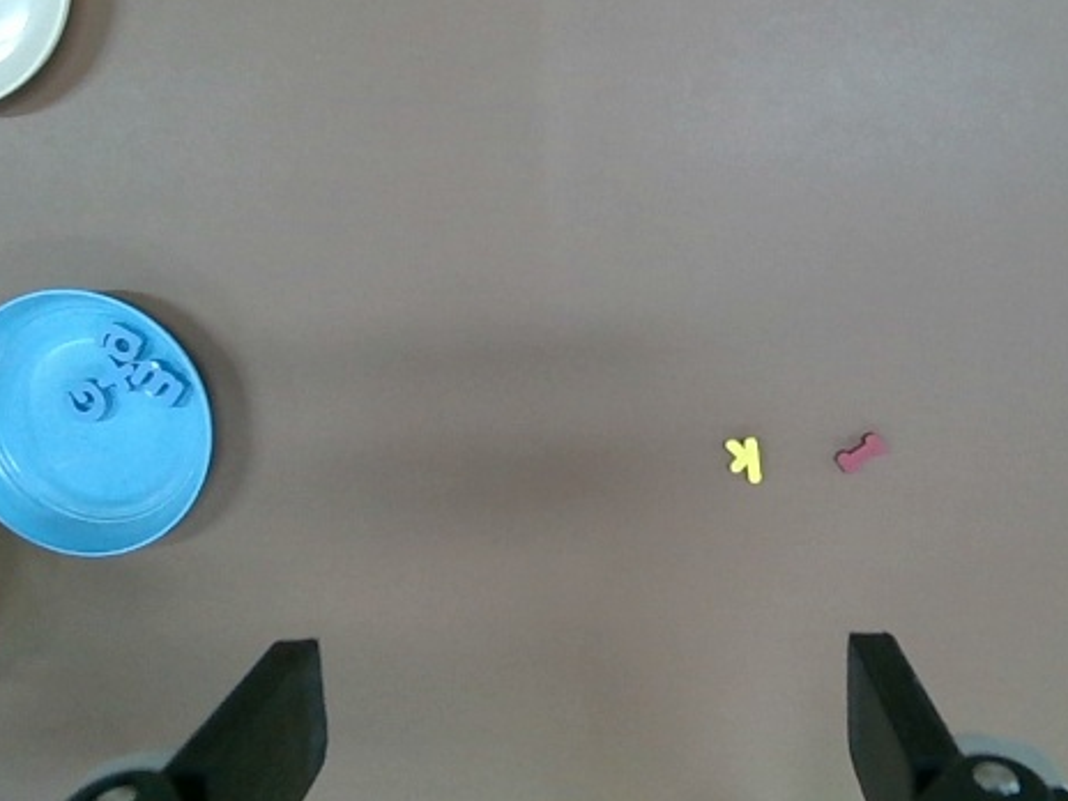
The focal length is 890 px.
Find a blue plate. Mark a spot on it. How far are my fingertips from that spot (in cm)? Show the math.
Where the fingertips would meet: pixel (586, 652), depth ≈ 16.4 cm
Blue plate: pixel (74, 403), depth ≈ 65.4 cm
Forward = object depth - fingertip depth = 65.4 - 16.4 = 49.0 cm
Right of the fingertips ≈ -41.2 cm
Down from the fingertips ≈ -0.4 cm
Total distance = √(forward² + right² + down²) = √(49.0² + (-41.2)² + (-0.4)²) = 64.0 cm
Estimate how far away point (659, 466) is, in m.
0.65
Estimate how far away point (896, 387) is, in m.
0.63
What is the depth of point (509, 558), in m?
0.66
